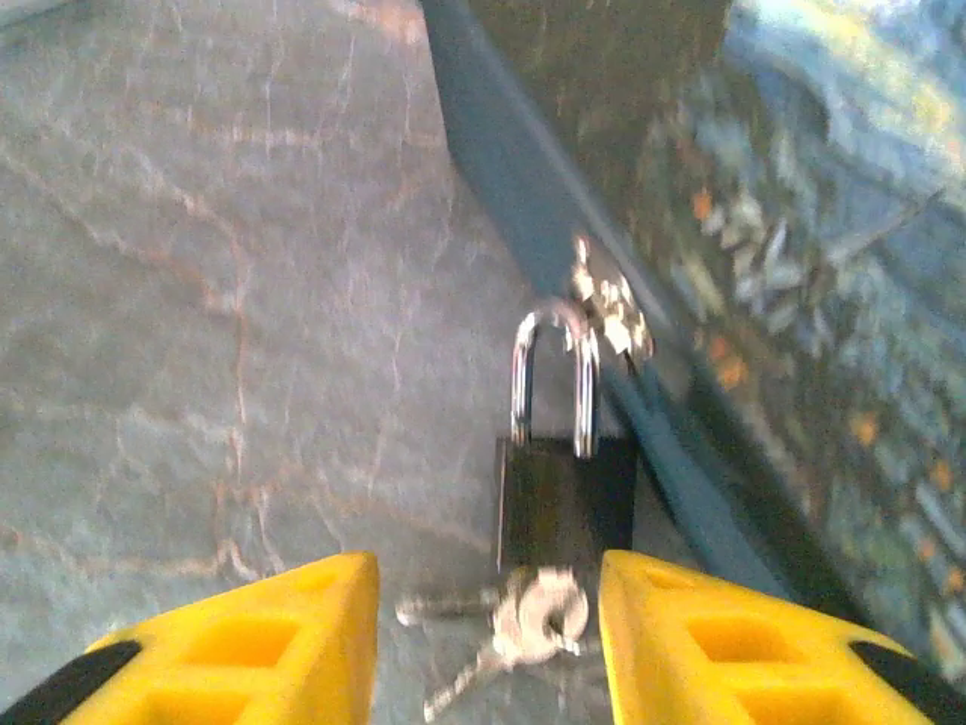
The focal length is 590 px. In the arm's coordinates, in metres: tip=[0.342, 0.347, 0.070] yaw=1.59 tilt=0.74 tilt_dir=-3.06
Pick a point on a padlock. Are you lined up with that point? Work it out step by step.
Padlock: pixel (565, 509)
Going straight down, the gripper lands at: (502, 563)
Gap right in the picture: about 0.014 m
Gap up in the picture: about 0.012 m
Picture right, in the arm's axes = (cos(yaw), sin(yaw)) = (cos(1.59), sin(1.59)) = (-0.019, 1.000)
Picture up, in the arm's axes = (-sin(yaw), cos(yaw)) = (-1.000, -0.019)
Move = gap right * picture right + gap up * picture up = 0.014 * (-0.019, 1.000) + 0.012 * (-1.000, -0.019) = (-0.012, 0.014) m
New position = tip + move = (0.342, 0.347) + (-0.012, 0.014) = (0.330, 0.361) m
Length of the move = sqrt((-0.012)^2 + 0.014^2) = 0.018 m
Lined up (within 0.02 m)? 0.018 < 0.02, so yes
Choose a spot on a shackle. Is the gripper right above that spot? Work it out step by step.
Shackle: pixel (575, 328)
Going straight down, the gripper lands at: (502, 563)
Gap right in the picture: about 0.015 m
Gap up in the picture: about 0.044 m
Picture right, in the arm's axes = (cos(yaw), sin(yaw)) = (cos(1.59), sin(1.59)) = (-0.019, 1.000)
Picture up, in the arm's axes = (-sin(yaw), cos(yaw)) = (-1.000, -0.019)
Move = gap right * picture right + gap up * picture up = 0.015 * (-0.019, 1.000) + 0.044 * (-1.000, -0.019) = (-0.044, 0.014) m
New position = tip + move = (0.342, 0.347) + (-0.044, 0.014) = (0.298, 0.361) m
Length of the move = sqrt((-0.044)^2 + 0.014^2) = 0.046 m
Lined up (within 0.02 m)? 0.046 >= 0.02, so no
